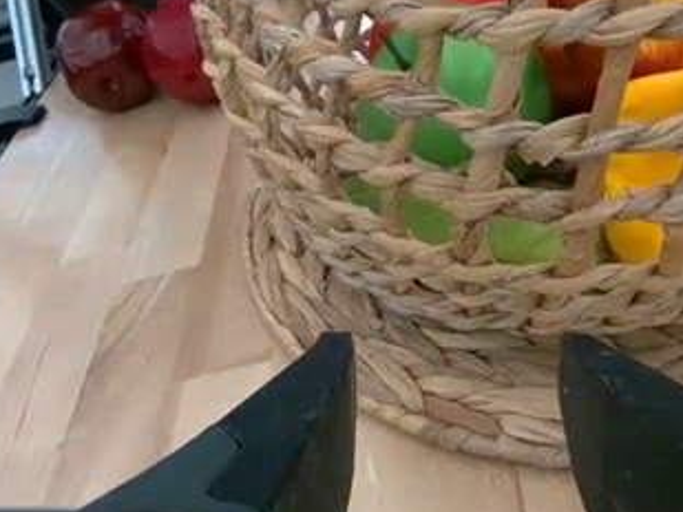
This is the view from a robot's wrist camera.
[request] please estimate depth for pixel 427,144
Report lengths in cm.
[reply] roughly 17.9 cm
[request] please estimate depth for pixel 536,193
Report lengths in cm.
[reply] roughly 16.3 cm
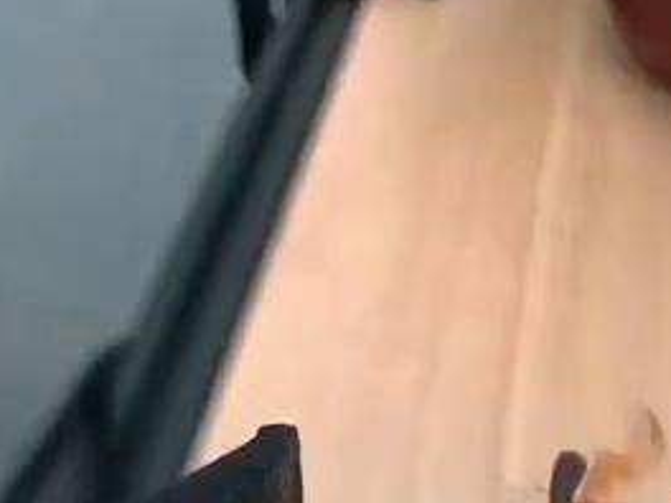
[request] please estimate depth for pixel 423,13
Report lengths in cm.
[reply] roughly 24.9 cm
[request] please estimate depth for pixel 547,265
Report lengths in cm.
[reply] roughly 19.3 cm
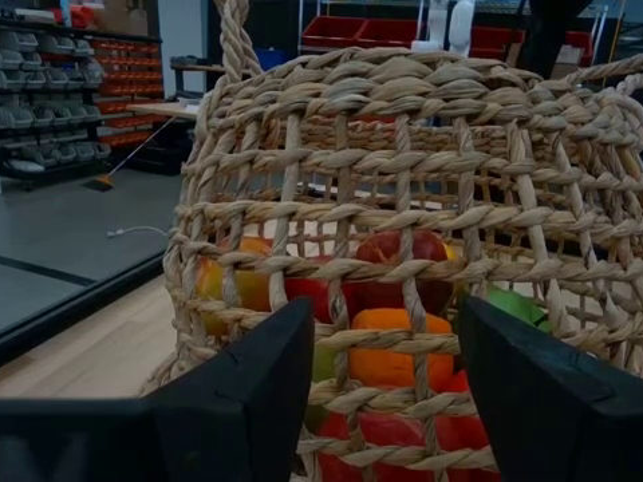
[request] please estimate depth for pixel 202,76
Report lengths in cm.
[reply] roughly 502.5 cm
[request] please estimate depth for pixel 410,82
Report lengths in cm.
[reply] roughly 16.4 cm
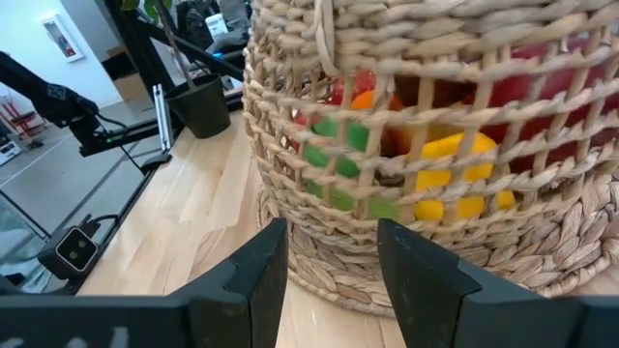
[request] please estimate depth for pixel 398,241
Report lengths in cm.
[reply] roughly 8.6 cm
[request] please estimate depth for pixel 277,297
Report lengths in cm.
[reply] roughly 8.4 cm
